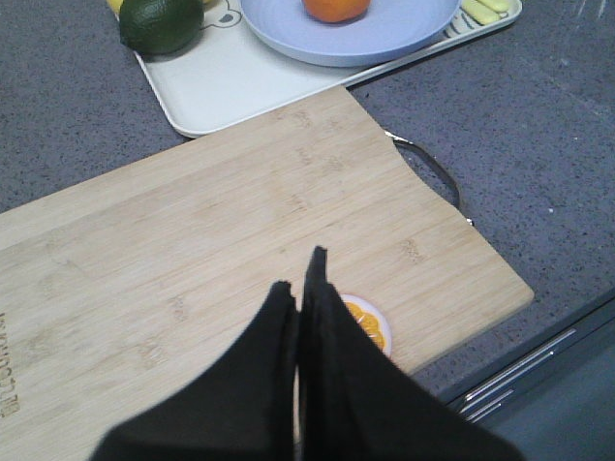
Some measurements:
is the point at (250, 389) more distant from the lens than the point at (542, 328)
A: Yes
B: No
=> B
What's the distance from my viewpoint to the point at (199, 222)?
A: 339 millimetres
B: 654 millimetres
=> A
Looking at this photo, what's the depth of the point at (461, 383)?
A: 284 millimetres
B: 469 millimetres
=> A
